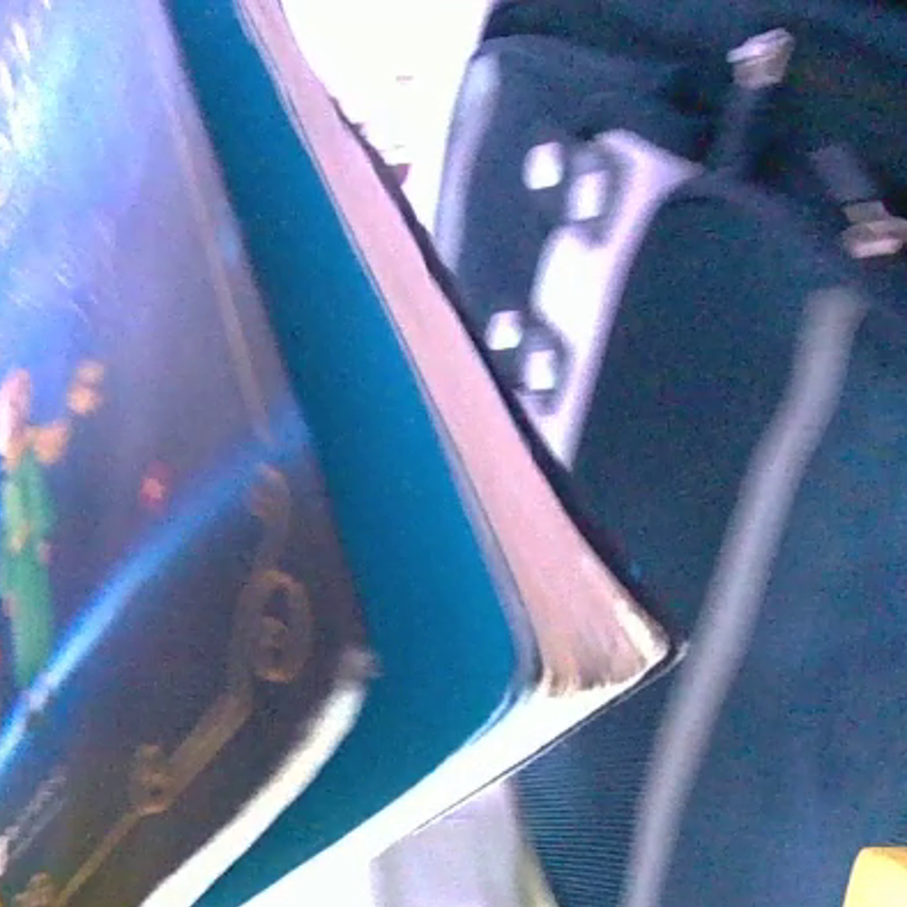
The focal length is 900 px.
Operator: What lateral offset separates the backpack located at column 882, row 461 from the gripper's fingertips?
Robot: Measured left/right from the fingertips, the backpack located at column 882, row 461 sits 8.0 centimetres right.
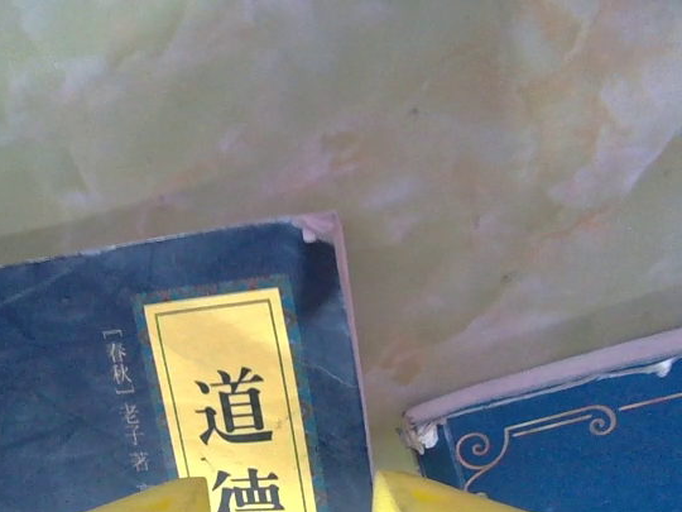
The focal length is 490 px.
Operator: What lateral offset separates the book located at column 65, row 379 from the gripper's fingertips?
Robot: Measured left/right from the fingertips, the book located at column 65, row 379 sits 5.1 centimetres left.
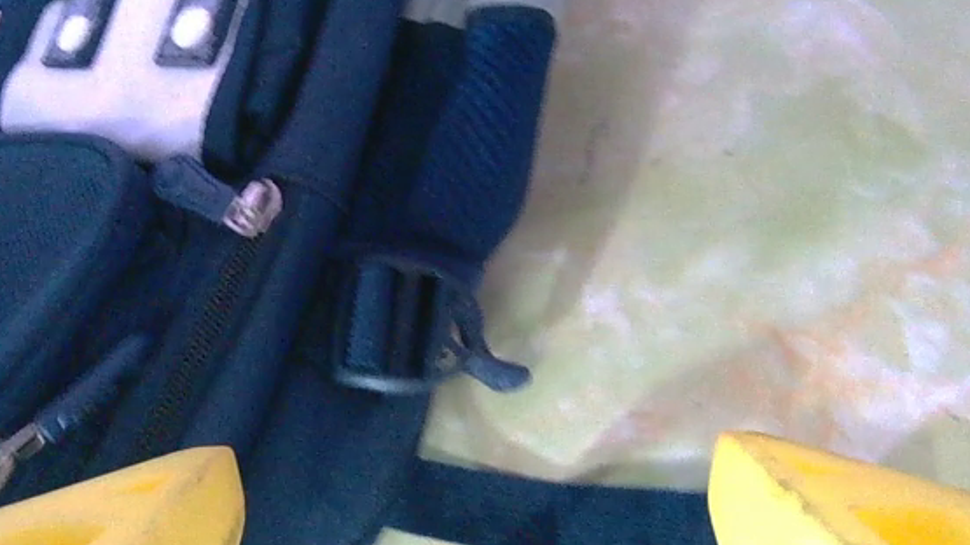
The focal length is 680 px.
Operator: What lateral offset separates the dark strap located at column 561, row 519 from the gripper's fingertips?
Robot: Measured left/right from the fingertips, the dark strap located at column 561, row 519 sits 3.0 centimetres right.
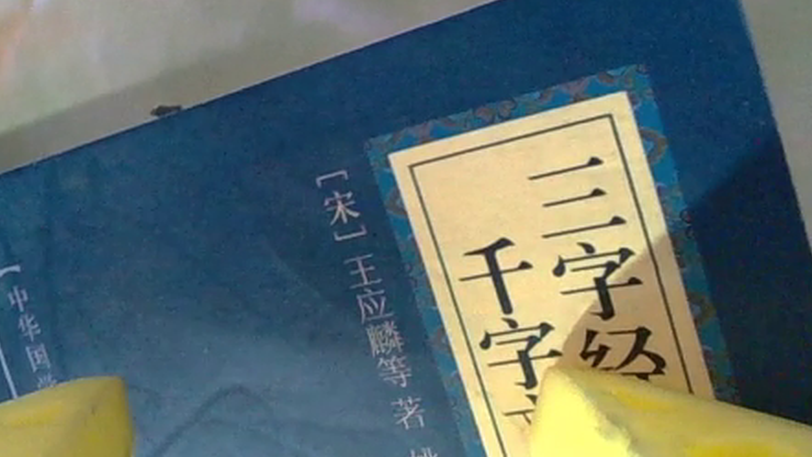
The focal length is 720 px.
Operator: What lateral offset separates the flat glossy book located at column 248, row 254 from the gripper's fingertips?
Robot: Measured left/right from the fingertips, the flat glossy book located at column 248, row 254 sits 1.3 centimetres left.
